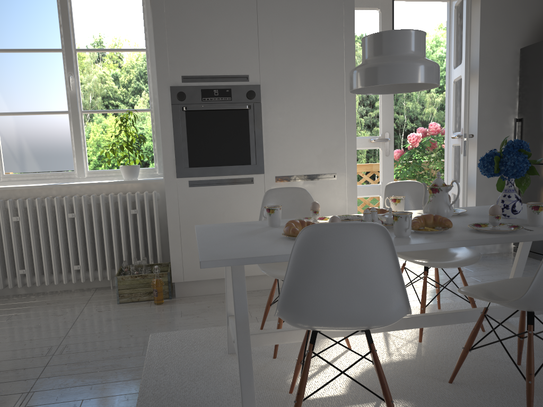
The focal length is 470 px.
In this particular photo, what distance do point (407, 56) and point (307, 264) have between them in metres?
0.97

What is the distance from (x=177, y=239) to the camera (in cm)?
327

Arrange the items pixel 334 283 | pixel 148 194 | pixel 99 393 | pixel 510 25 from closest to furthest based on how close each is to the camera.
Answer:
pixel 334 283 → pixel 99 393 → pixel 148 194 → pixel 510 25

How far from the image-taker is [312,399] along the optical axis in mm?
1912

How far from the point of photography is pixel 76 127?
3672 millimetres

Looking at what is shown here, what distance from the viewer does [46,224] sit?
11.7 feet

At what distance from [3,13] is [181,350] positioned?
290 cm

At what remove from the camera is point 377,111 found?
13.1 metres

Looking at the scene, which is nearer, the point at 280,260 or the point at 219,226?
the point at 280,260

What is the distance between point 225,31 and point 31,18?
5.17ft

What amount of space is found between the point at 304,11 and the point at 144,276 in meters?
2.13

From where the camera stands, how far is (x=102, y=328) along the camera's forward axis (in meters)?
2.82

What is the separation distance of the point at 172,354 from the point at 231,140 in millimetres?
1514

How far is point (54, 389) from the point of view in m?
2.10

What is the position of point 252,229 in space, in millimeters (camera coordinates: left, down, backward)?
(88, 33, -2146)

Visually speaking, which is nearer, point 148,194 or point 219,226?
point 219,226

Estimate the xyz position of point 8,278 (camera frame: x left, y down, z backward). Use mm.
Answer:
(1929, 416, -3450)

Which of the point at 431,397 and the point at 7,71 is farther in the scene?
the point at 7,71

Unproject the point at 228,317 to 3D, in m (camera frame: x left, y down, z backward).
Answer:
(0.21, 0.46, -2.28)

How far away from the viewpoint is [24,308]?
3263 mm

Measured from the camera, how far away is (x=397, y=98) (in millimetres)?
12952

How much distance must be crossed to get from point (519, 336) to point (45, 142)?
11.4 feet

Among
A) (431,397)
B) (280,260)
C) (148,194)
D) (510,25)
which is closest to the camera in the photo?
(280,260)
